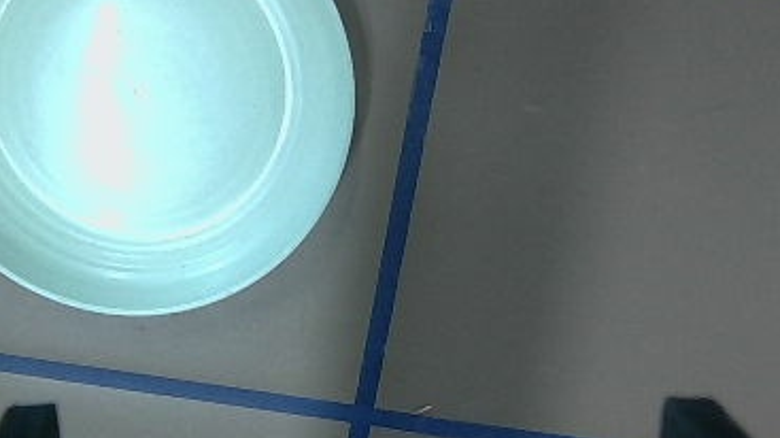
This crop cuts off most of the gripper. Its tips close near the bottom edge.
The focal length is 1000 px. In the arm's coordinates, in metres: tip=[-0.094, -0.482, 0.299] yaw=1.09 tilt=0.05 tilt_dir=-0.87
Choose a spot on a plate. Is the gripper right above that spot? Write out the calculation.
Plate: at (126, 77)
Where the gripper would land: (339, 107)
Gap right in the picture ≈ -0.095 m
Gap up in the picture ≈ 0.012 m
Picture right, in the arm's axes = (cos(yaw), sin(yaw)) = (cos(1.09), sin(1.09)) = (0.462, 0.887)
Picture up, in the arm's axes = (-sin(yaw), cos(yaw)) = (-0.887, 0.462)
Move = gap right * picture right + gap up * picture up = -0.095 * (0.462, 0.887) + 0.012 * (-0.887, 0.462) = (-0.055, -0.079) m
Goal = tip + move = (-0.094, -0.482) + (-0.055, -0.079) = (-0.149, -0.561) m
Length of the move = sqrt((-0.055)^2 + (-0.079)^2) = 0.096 m
Lined up (within 0.02 m)? 0.096 >= 0.02, so no
